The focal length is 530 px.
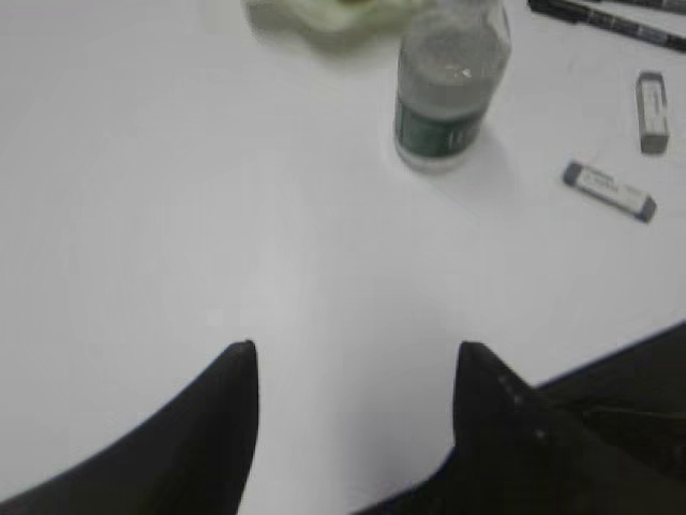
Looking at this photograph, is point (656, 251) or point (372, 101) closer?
point (656, 251)

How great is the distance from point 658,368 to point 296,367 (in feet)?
0.740

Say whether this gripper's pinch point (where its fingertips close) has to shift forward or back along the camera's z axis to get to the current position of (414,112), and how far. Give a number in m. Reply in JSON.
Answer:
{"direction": "forward", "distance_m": 0.183}

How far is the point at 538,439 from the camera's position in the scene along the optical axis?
0.078m

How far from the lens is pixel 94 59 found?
415 millimetres

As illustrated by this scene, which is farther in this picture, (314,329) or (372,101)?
(372,101)

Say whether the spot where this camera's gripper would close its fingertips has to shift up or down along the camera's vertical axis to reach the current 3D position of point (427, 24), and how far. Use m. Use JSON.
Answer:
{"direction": "up", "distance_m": 0.135}

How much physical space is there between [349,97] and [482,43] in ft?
0.498

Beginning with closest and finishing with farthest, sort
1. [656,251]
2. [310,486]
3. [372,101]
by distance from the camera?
[310,486] < [656,251] < [372,101]

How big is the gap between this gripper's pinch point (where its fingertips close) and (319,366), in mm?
217

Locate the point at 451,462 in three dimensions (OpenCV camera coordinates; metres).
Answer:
(0.064, 0.131, 0.311)

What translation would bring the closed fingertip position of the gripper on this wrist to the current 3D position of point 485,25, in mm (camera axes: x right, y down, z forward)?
(65, -132, 129)

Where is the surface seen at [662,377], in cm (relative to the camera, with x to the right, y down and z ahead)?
(19.9, 8.6, 33.0)

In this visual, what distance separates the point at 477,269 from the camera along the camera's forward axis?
1.144ft

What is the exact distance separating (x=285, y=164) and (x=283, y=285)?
0.090 m

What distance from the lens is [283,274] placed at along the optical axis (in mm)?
352

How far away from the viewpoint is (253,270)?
354mm

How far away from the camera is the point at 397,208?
36.5 cm

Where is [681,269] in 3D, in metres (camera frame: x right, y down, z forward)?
(0.219, 0.020, 0.344)

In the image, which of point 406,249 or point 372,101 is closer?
point 406,249

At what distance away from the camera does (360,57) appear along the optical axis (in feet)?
1.334

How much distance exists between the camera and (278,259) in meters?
0.356

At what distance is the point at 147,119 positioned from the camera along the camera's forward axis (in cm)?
39.6

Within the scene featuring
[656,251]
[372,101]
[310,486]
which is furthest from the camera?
[372,101]

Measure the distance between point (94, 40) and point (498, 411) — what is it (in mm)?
442

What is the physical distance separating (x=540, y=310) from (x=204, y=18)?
0.335 meters

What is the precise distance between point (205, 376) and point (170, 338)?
0.850ft
